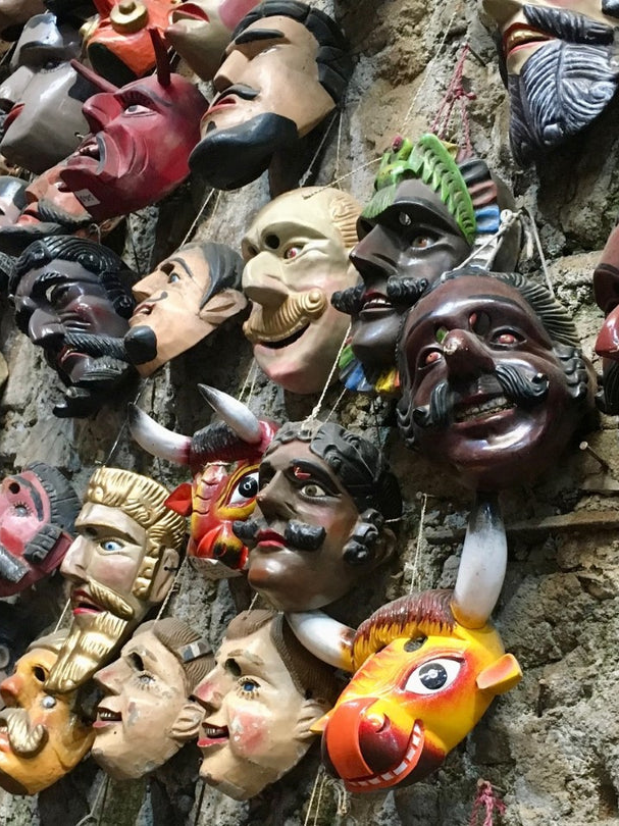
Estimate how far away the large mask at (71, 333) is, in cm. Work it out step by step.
Edges: (67, 234), (67, 417)
True size ~ 31.0 cm
Apparent size = 417 - 234 = 183 px
Focal length ~ 1200 px
Distance = focal length * true size / apparent size = 1200 * 31.0 / 183 = 203.3 cm
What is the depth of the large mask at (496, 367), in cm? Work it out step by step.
Edges: (496, 272), (496, 492)
True size ~ 23.1 cm
Apparent size = 492 - 272 = 220 px
Distance = focal length * true size / apparent size = 1200 * 23.1 / 220 = 126.0 cm
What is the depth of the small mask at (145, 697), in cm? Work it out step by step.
Edges: (149, 620), (148, 774)
True size ~ 21.7 cm
Apparent size = sqrt((149 - 148)**2 + (774 - 620)**2) = 154 px
Distance = focal length * true size / apparent size = 1200 * 21.7 / 154 = 169.1 cm
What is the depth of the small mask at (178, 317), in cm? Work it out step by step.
Edges: (125, 344), (241, 258)
True size ~ 22.7 cm
Apparent size = sqrt((241 - 125)**2 + (344 - 258)**2) = 144 px
Distance = focal length * true size / apparent size = 1200 * 22.7 / 144 = 189.2 cm
